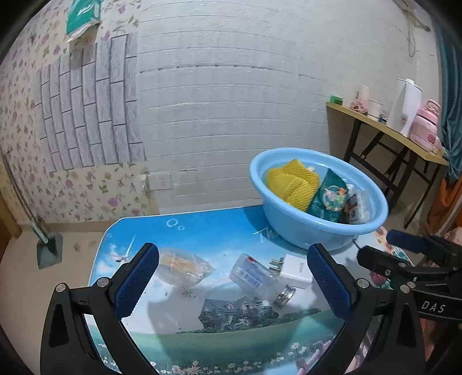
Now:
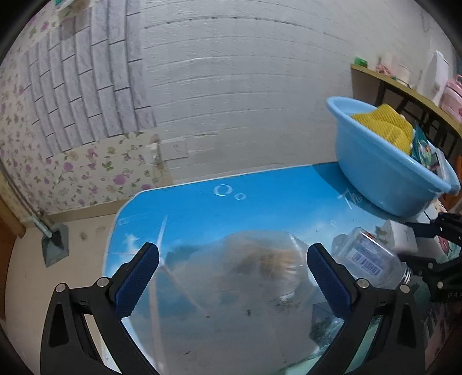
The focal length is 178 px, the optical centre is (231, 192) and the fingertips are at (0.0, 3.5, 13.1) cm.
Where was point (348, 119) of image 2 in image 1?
[253, 177]
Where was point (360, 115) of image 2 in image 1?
[273, 170]
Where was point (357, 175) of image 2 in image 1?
[268, 217]
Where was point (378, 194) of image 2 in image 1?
[286, 233]
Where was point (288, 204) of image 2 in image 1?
[210, 236]
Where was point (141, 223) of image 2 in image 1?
[120, 241]
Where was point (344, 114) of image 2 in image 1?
[254, 172]
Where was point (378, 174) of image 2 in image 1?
[277, 218]
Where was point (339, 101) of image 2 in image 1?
[268, 155]
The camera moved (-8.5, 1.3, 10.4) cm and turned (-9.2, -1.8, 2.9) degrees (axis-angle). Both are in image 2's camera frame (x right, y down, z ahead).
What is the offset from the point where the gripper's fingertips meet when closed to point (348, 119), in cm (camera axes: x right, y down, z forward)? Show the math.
Same point in image 1: (253, 177)
Lens distortion: too large to triangulate
Depth by eye ≈ 14.4 cm
Right of the camera ≈ 12.2 cm
Down from the camera ≈ -7.6 cm
Offset = (right, down, depth) − fingertips = (12.2, -7.6, 14.4) − (0.0, 3.5, 13.1) = (12.2, -11.1, 1.3) cm
Between the fingers? no
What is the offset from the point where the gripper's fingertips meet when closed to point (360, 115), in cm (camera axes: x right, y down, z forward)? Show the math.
Same point in image 1: (273, 170)
Lens distortion: too large to triangulate
Depth by eye ≈ 15.8 cm
Right of the camera ≈ 15.7 cm
Down from the camera ≈ -9.4 cm
Offset = (right, down, depth) − fingertips = (15.7, -9.4, 15.8) − (0.0, 3.5, 13.1) = (15.7, -12.9, 2.7) cm
Between the fingers? no
